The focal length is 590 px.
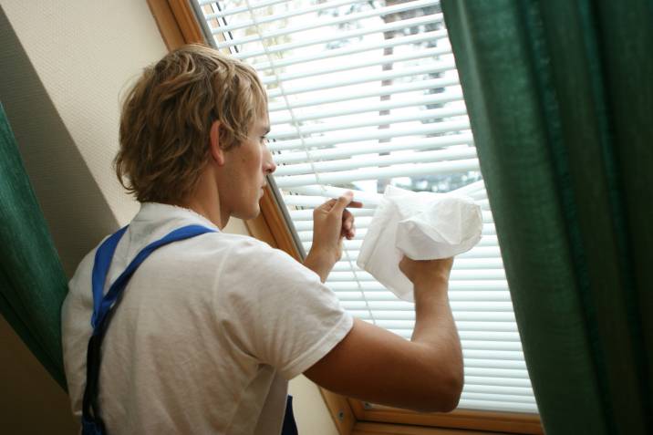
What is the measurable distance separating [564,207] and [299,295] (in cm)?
50

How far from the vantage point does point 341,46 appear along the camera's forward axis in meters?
1.43

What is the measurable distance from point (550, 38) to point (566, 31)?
26 mm

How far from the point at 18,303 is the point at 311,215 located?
79 centimetres

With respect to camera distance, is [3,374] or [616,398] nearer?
[616,398]

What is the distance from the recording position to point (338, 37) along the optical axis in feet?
4.54

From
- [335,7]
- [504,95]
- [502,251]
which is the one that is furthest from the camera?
[335,7]

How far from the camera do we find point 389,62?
1354mm

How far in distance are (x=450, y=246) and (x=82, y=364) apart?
2.35ft

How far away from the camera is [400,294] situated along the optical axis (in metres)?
1.32

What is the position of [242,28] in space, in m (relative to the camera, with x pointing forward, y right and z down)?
(1.49, -0.21, -0.48)

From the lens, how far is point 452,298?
5.47 ft

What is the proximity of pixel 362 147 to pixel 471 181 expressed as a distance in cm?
28

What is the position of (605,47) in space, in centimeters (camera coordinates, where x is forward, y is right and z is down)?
(89, 42, -25)

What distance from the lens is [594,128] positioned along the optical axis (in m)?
0.92

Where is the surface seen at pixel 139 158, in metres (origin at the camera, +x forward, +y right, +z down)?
(1.17, -0.37, -0.12)

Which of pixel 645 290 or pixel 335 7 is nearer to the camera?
pixel 645 290

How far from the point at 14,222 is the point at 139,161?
26 centimetres

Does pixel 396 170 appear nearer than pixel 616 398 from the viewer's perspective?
No

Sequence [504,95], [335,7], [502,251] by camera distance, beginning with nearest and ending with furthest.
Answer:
1. [504,95]
2. [502,251]
3. [335,7]

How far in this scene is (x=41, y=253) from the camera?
1174 millimetres

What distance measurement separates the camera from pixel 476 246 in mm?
1538

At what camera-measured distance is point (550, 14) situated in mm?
867
